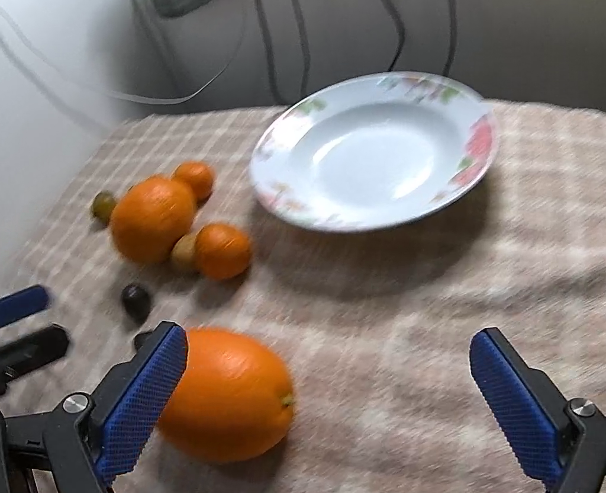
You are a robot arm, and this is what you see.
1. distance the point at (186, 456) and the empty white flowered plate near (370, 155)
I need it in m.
0.241 metres
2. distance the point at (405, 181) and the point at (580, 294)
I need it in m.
0.138 metres
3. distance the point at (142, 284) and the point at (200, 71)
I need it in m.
0.440 metres
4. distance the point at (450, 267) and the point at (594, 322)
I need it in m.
0.092 metres
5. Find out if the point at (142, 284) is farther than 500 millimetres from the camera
No
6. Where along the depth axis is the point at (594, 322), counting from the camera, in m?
0.144 metres
